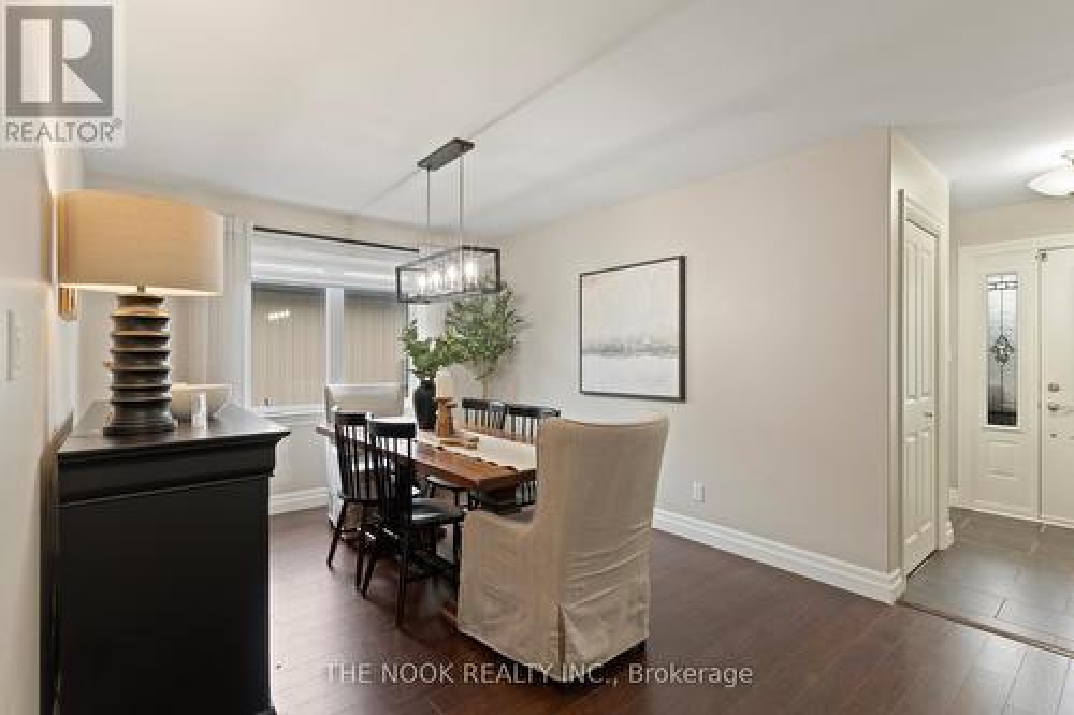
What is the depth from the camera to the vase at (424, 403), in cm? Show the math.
Edges: (422, 378), (427, 430)
Actual size across the line of sight ~ 37.4 cm
Size in the image = sqrt((427 - 422)**2 + (430 - 378)**2) = 52 px
Focal length ~ 510 px
Depth = focal length * actual size / size in the image = 510 * 37.4 / 52 = 366.8 cm
